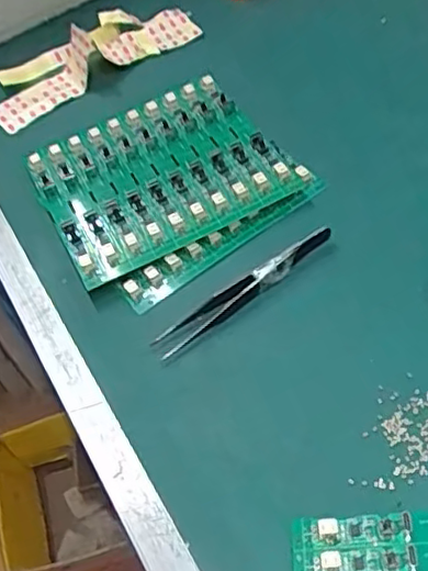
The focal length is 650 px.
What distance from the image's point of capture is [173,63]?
533 millimetres

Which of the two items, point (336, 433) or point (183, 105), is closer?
point (336, 433)

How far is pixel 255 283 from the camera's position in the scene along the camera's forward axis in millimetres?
357

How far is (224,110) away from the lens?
1.454ft

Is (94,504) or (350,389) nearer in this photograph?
(350,389)

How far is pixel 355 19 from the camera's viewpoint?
1.689 ft

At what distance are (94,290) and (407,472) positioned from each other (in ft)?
0.647

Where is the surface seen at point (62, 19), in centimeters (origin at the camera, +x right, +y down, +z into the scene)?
(-12.9, -22.7, 59.9)

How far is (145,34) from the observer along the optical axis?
541 millimetres

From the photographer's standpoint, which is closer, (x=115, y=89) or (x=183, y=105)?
(x=183, y=105)

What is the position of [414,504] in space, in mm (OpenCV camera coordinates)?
(88, 96, 272)

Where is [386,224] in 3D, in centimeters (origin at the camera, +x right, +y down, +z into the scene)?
(10.0, -3.5, 37.6)

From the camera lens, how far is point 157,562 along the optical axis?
27.7 cm

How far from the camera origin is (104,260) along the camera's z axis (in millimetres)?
380

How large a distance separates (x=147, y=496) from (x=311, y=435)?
3.21 inches

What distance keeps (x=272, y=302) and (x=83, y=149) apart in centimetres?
17.7

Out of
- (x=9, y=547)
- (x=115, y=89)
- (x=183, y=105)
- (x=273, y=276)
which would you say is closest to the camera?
(x=273, y=276)

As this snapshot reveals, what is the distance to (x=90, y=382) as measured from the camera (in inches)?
13.55

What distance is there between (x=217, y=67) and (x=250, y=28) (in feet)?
0.151

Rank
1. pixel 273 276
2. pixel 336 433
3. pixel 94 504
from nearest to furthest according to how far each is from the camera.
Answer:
pixel 336 433 → pixel 273 276 → pixel 94 504

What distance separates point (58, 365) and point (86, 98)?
24.4 cm

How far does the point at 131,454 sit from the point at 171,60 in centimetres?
33.7

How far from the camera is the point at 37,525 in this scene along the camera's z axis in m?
1.023
